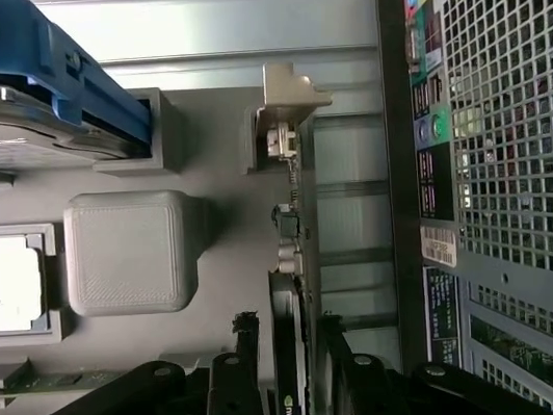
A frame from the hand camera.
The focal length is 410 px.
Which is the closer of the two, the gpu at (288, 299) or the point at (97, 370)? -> the gpu at (288, 299)
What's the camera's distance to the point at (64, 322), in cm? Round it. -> 22 cm
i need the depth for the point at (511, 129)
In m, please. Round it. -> 0.15 m
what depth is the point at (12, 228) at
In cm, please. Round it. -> 22 cm
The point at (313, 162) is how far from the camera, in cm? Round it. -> 24 cm
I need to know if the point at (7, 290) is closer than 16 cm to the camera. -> no
